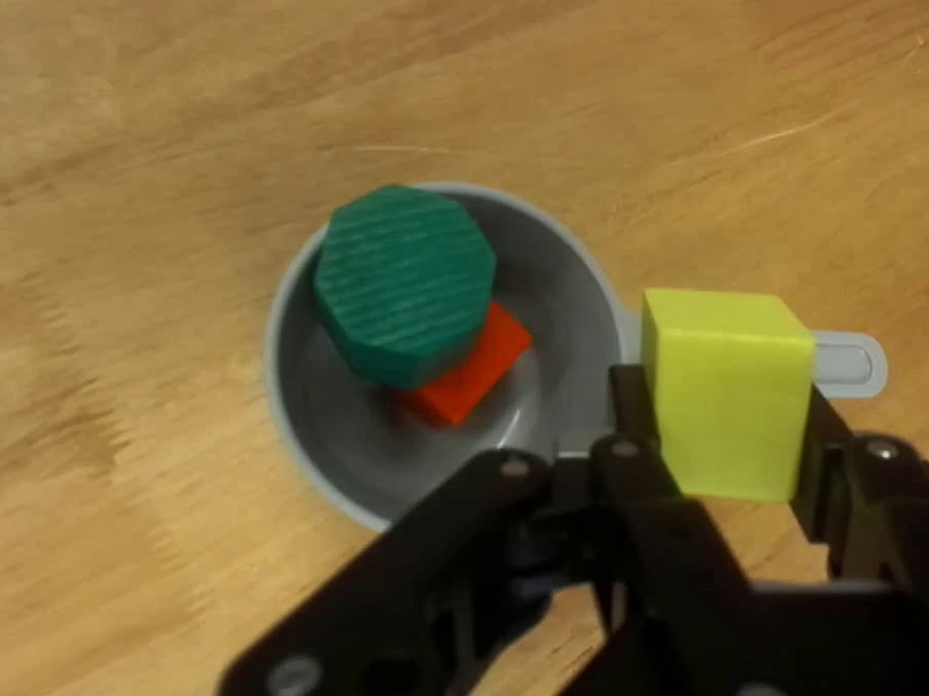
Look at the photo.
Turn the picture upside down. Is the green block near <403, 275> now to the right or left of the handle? right
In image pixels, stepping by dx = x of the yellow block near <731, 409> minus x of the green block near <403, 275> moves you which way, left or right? right
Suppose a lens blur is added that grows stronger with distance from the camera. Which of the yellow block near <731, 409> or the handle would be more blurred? the handle
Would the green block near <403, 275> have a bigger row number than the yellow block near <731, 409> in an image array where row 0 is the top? no
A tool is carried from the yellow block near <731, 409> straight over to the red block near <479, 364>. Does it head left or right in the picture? left
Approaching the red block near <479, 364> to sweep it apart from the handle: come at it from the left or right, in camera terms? right
